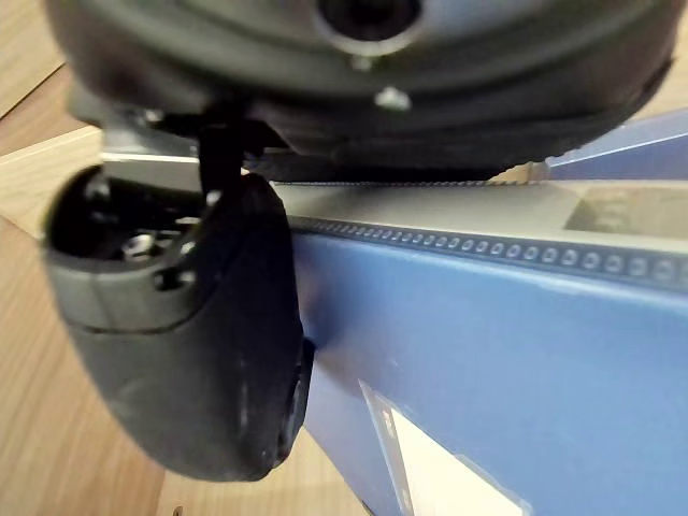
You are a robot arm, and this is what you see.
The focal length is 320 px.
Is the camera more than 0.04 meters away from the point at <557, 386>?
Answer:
yes
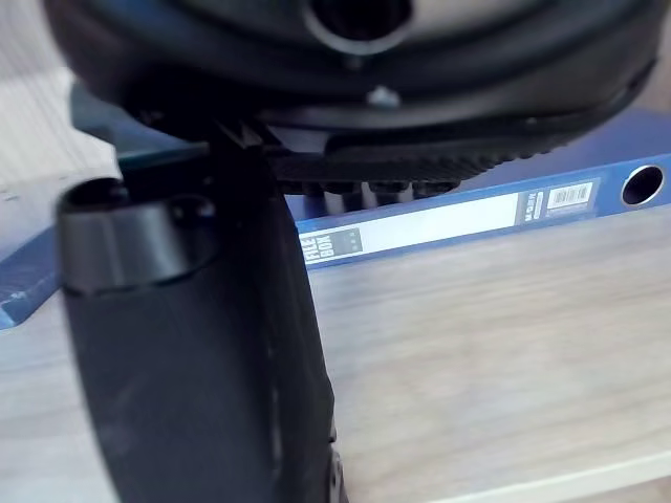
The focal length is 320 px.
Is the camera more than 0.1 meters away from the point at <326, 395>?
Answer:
no
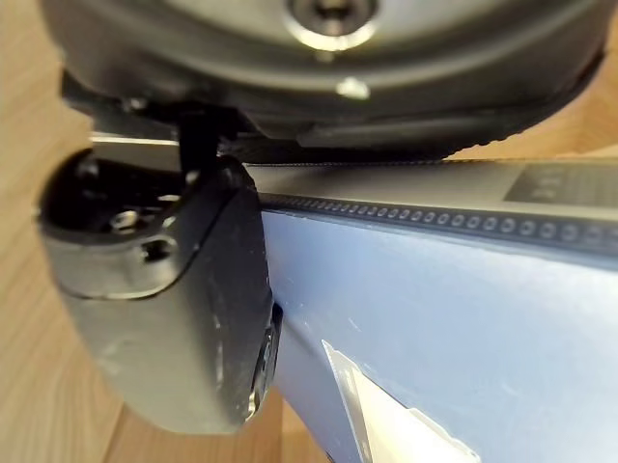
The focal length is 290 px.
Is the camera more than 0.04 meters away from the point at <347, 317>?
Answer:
yes
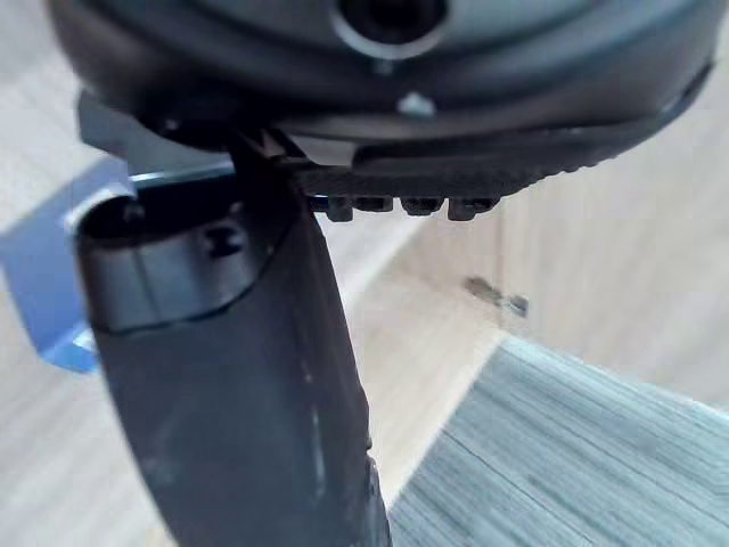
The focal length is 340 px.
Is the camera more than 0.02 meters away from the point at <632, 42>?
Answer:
yes
